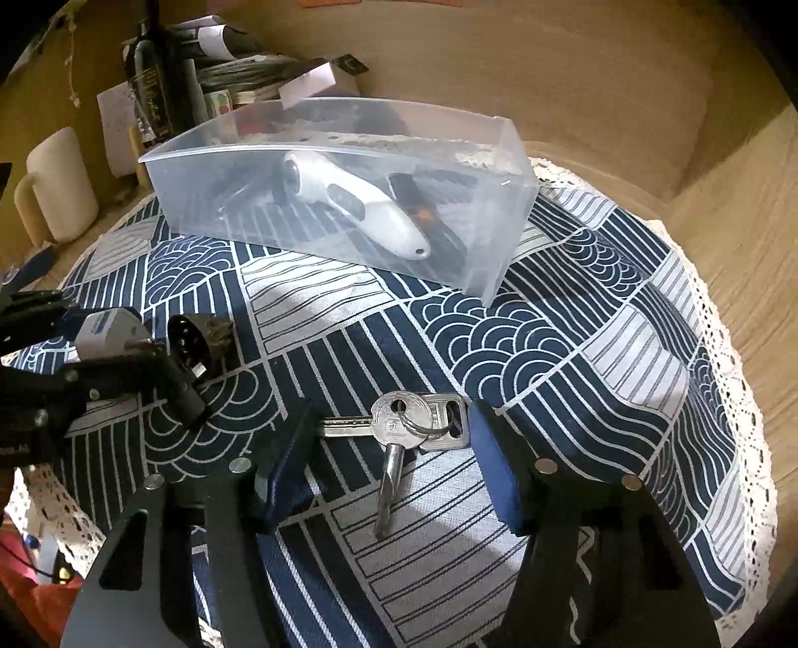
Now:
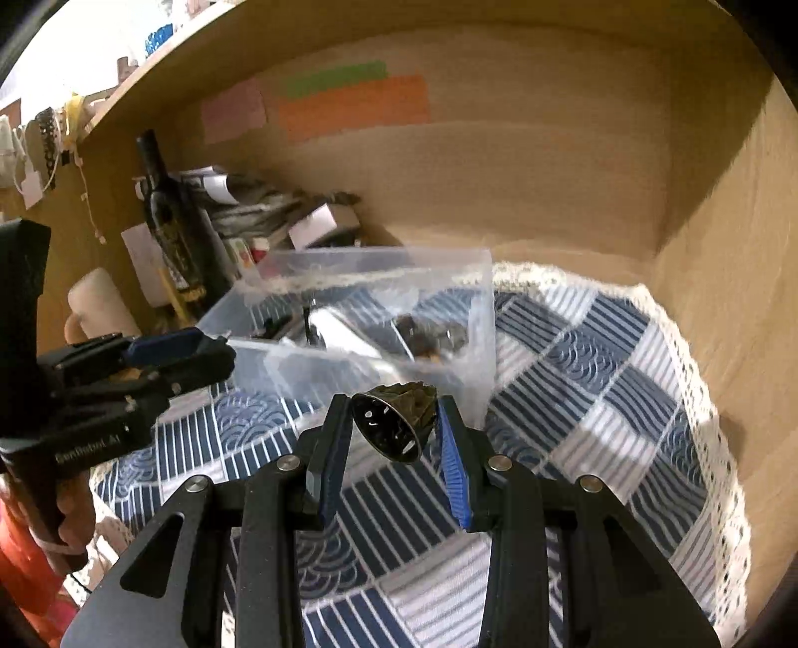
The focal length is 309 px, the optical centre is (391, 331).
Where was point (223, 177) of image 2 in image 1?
[221, 27]
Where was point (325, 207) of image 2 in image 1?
[327, 66]
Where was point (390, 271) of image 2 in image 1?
[389, 135]
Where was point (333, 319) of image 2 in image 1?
[315, 153]
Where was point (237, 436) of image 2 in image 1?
[166, 285]
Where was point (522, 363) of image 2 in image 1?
[538, 244]
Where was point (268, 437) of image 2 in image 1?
[203, 283]
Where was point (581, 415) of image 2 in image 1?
[608, 313]
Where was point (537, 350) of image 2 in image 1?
[554, 237]
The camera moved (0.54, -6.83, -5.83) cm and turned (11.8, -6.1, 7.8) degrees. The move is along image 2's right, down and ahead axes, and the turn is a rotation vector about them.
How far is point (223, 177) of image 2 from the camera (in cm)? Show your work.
In image 1: (221, 27)
Lens distortion: too large to triangulate
Depth ~ 29.6 cm
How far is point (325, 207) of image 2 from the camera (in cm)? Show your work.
In image 1: (327, 66)
Lens distortion: too large to triangulate
Depth ~ 35.0 cm
